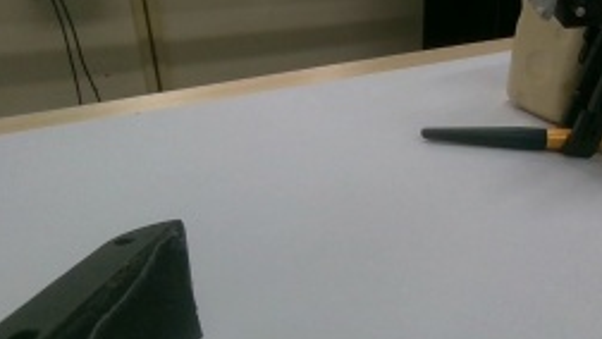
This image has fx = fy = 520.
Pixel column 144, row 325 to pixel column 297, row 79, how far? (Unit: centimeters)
52.3 cm.

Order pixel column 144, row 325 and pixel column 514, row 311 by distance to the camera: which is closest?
Pixel column 144, row 325.

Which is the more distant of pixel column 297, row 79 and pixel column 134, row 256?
Pixel column 297, row 79.

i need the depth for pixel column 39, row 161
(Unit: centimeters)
39.2 cm.

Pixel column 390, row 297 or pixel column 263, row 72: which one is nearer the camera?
Pixel column 390, row 297.

